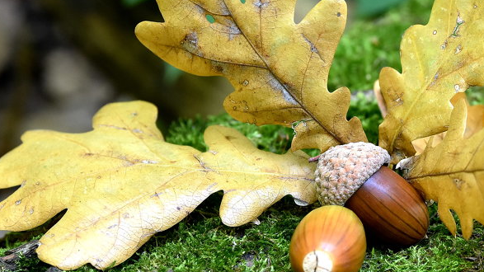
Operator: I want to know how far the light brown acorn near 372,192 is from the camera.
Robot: That's 0.176 metres.
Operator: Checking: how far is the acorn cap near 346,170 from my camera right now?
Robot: Close to 0.177 metres.
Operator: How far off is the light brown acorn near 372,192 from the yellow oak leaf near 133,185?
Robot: Somewhere around 0.050 metres.
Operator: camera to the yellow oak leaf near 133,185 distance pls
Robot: Maybe 0.183 metres.
